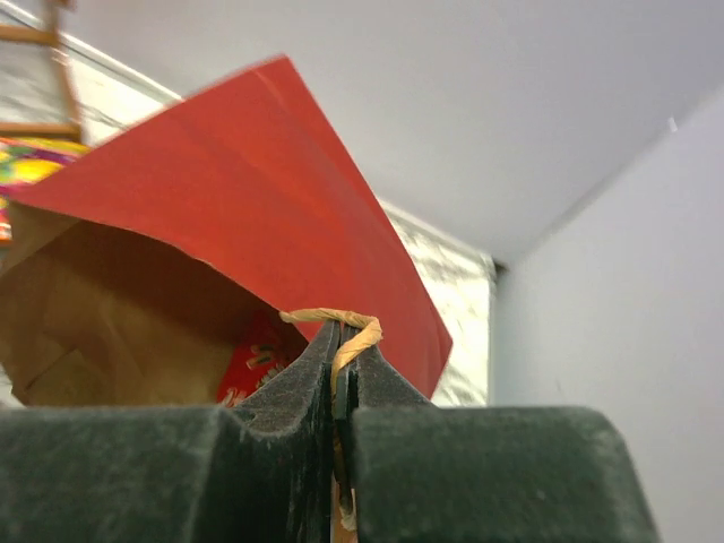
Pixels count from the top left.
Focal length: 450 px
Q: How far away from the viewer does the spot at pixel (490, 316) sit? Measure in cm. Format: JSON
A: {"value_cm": 68}
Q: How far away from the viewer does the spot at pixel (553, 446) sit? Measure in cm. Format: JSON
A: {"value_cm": 3}
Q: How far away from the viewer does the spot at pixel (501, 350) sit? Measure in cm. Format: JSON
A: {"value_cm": 66}
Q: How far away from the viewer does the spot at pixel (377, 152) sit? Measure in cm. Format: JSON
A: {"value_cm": 65}
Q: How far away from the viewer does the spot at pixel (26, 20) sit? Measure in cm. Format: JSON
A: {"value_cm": 58}
